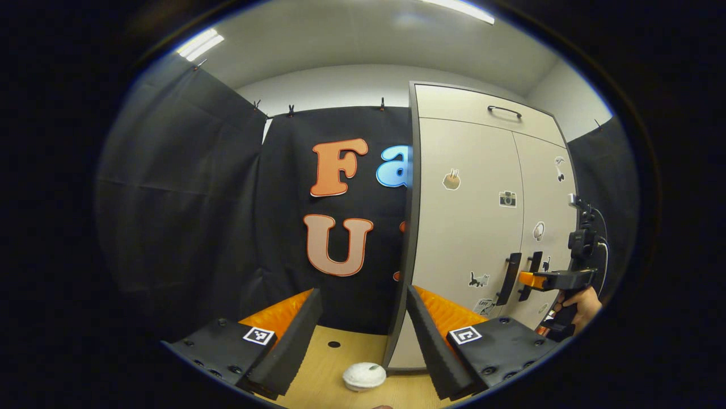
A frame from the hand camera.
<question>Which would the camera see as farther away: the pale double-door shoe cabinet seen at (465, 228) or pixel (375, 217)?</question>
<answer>Between the pale double-door shoe cabinet seen at (465, 228) and pixel (375, 217), the object deeper in the scene is pixel (375, 217).</answer>
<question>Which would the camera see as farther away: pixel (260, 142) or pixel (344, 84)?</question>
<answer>Between pixel (260, 142) and pixel (344, 84), the object deeper in the scene is pixel (344, 84).</answer>
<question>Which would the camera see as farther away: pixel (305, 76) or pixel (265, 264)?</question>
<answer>Between pixel (305, 76) and pixel (265, 264), the object deeper in the scene is pixel (305, 76).</answer>
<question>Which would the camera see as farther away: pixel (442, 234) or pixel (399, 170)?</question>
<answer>Between pixel (442, 234) and pixel (399, 170), the object deeper in the scene is pixel (399, 170).</answer>
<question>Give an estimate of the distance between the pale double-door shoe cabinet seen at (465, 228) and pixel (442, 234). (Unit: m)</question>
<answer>The distance separating the pale double-door shoe cabinet seen at (465, 228) and pixel (442, 234) is roughly 0.054 m.</answer>
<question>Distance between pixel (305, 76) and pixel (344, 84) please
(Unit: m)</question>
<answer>The distance from pixel (305, 76) to pixel (344, 84) is 0.554 m.</answer>
